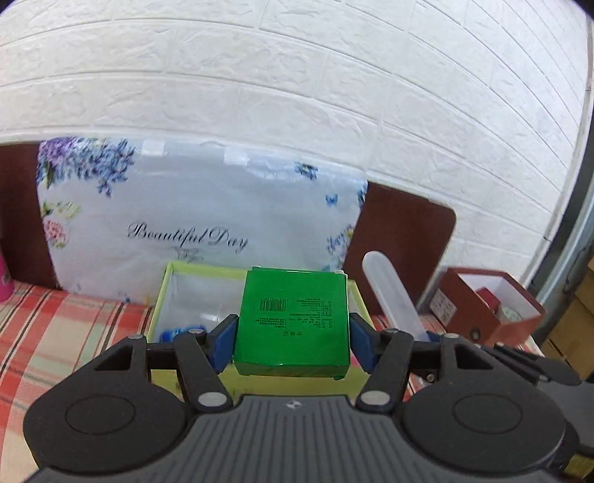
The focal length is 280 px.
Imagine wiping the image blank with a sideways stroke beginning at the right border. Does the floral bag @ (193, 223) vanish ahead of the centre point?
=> no
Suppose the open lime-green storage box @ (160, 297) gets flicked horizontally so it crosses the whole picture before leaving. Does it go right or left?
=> right
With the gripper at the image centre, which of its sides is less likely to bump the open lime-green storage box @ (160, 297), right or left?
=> right
